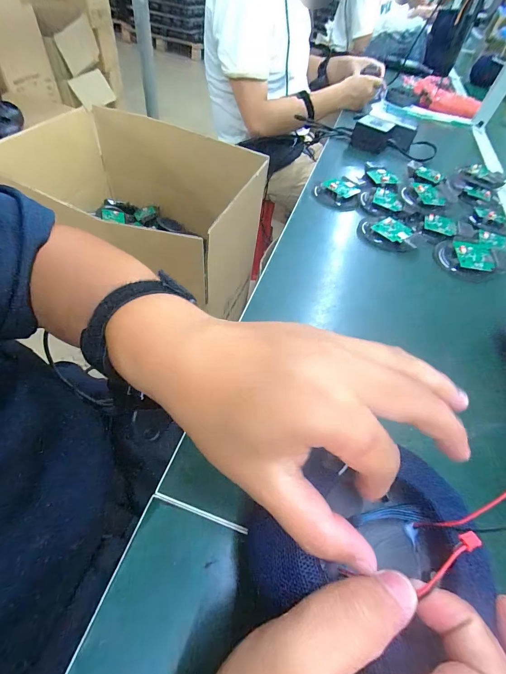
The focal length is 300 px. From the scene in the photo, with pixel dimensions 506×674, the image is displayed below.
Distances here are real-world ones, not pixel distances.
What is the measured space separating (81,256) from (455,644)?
0.332 metres

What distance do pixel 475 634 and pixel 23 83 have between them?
2721 mm

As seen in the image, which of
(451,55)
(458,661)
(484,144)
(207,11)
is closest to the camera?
(458,661)

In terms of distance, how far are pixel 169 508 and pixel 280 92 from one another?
117.4 cm

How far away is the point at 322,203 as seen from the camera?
1.820 ft

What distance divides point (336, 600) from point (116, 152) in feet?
3.891

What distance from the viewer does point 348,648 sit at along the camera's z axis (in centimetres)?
11.5

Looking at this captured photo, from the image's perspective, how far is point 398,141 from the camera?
716 mm

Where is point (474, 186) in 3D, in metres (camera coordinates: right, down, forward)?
(0.457, -0.312, 0.615)

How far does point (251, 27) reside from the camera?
0.749 metres

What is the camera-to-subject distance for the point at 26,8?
5.243ft

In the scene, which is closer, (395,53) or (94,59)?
(395,53)

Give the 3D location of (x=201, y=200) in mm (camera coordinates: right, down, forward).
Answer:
(-160, -426, 931)

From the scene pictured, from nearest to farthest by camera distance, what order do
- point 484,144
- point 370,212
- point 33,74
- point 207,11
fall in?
point 370,212
point 207,11
point 484,144
point 33,74

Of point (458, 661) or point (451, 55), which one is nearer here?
point (458, 661)

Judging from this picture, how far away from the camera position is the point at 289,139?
981mm

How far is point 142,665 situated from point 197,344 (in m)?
0.203

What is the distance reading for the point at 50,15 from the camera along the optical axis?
1.627 meters

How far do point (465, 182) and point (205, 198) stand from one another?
672 mm

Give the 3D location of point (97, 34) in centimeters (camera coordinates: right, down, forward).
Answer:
(-99.2, -192.9, 189.7)

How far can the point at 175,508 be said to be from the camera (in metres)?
0.235

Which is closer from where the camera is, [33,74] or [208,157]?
[208,157]

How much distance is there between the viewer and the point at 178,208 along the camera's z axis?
1.015m
